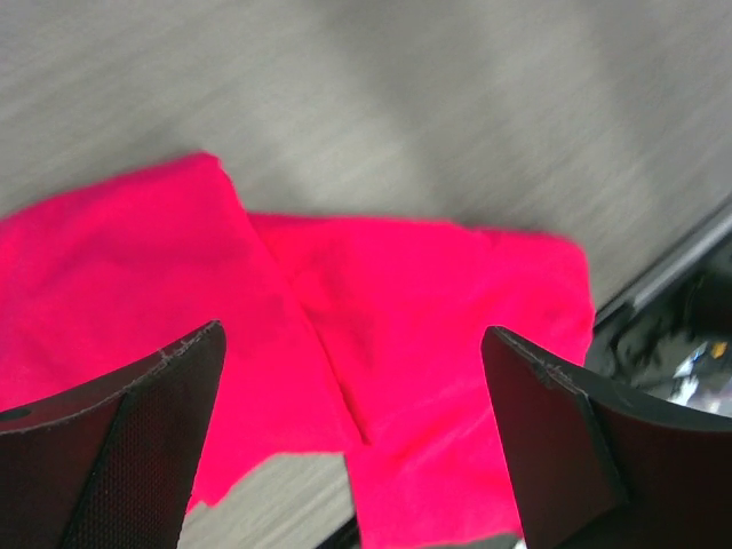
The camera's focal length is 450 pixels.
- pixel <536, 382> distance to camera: 0.103 meters
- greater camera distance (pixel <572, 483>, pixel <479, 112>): Pixel <479, 112>
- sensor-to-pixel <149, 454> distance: 0.093 meters
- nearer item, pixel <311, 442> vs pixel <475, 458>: Pixel <311, 442>
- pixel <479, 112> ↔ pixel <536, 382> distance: 0.247 meters
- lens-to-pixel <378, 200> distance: 0.288 meters
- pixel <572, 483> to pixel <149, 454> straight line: 0.086 meters
